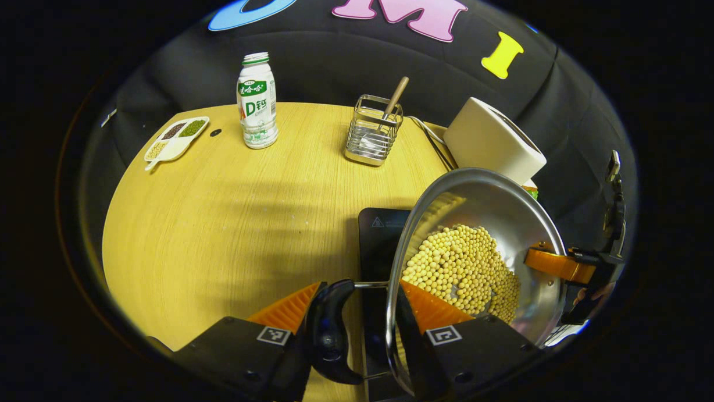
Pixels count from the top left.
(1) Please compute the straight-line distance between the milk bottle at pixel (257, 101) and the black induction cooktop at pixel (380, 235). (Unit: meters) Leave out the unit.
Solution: 0.276
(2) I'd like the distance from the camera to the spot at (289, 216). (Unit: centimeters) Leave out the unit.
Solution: 23.7
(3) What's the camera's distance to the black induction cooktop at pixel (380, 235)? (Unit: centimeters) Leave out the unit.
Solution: 18.7
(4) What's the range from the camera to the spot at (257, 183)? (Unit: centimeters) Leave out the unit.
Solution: 25.6
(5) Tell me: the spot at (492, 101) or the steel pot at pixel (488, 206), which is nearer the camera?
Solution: steel pot at pixel (488, 206)
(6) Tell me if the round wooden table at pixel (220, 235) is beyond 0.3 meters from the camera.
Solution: No
